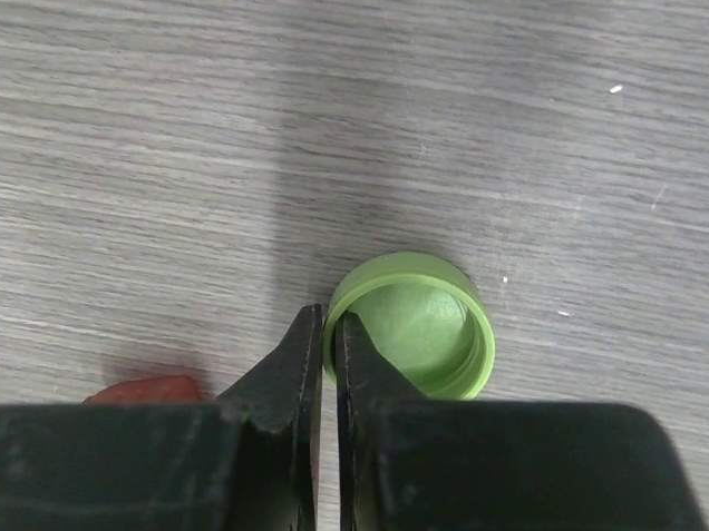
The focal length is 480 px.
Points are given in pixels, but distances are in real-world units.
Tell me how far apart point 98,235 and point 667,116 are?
0.546 feet

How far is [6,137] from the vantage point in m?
0.141

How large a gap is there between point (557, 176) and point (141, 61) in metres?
0.119

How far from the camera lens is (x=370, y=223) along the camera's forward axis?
0.142 meters

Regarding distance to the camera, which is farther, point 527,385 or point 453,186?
point 527,385

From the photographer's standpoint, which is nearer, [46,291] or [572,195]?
[572,195]

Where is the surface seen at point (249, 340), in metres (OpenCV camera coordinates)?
(-0.036, 0.025, 0.161)

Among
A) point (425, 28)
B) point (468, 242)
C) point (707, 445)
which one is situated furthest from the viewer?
point (707, 445)

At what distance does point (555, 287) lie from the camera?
14.6 centimetres

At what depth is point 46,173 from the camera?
14.4 cm

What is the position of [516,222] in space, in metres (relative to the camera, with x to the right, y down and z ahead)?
(0.046, -0.012, 0.139)

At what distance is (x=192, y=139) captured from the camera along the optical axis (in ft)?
0.449

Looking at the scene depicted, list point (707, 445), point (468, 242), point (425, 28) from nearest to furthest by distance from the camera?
point (425, 28), point (468, 242), point (707, 445)

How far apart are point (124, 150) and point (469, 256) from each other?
10.7 centimetres

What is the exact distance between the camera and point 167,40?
127 mm

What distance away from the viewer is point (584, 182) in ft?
0.437

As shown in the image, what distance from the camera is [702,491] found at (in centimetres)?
17.0

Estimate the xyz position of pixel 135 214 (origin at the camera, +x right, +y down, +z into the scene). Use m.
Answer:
(-0.068, -0.016, 0.147)

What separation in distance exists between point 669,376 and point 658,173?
0.067 meters

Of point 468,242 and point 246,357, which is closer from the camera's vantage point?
point 468,242

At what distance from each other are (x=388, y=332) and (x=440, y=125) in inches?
2.48

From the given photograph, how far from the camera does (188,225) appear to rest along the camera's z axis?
14.7cm

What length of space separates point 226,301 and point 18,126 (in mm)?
81
